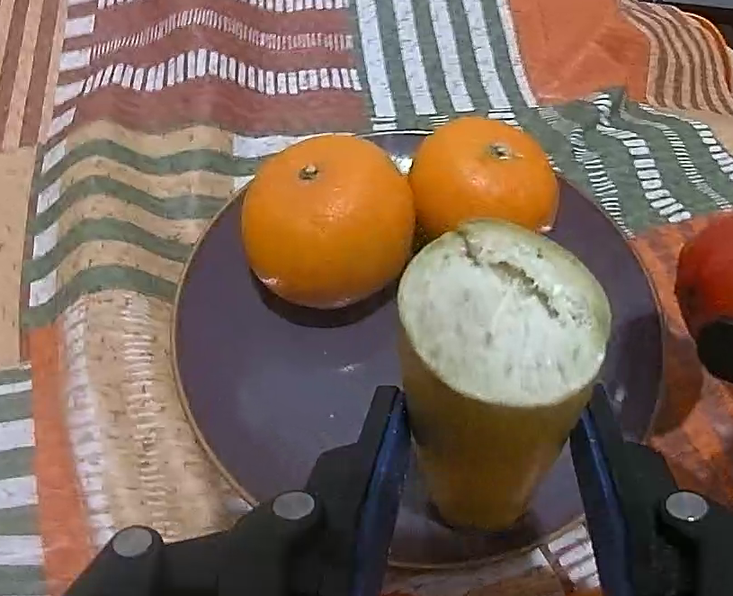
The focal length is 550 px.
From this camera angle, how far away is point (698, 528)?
2.45 inches

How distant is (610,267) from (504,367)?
0.169 m

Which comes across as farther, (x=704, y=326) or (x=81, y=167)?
(x=81, y=167)

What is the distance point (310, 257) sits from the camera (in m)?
0.190

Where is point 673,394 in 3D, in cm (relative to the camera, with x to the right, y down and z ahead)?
(12.2, 4.1, 19.7)

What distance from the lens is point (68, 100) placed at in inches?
10.39

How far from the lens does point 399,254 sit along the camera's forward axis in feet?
0.669

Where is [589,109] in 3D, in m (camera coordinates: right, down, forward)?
(0.129, -0.112, 0.294)

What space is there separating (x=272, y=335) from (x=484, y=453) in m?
0.128

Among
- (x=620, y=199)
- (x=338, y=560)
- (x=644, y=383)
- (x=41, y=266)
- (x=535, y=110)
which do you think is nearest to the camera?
(x=338, y=560)

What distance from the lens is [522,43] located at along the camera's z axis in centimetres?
32.6

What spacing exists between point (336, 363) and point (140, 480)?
0.281 ft

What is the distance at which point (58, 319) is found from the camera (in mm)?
206

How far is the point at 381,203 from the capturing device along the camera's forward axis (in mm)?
196

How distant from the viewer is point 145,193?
24.2 centimetres

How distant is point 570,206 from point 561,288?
175mm

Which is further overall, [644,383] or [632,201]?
[632,201]

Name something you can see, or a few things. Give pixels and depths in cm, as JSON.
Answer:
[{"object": "dark plate", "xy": [277, 365], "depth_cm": 20.3}, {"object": "patchwork cloth", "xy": [223, 40], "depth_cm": 27.9}]
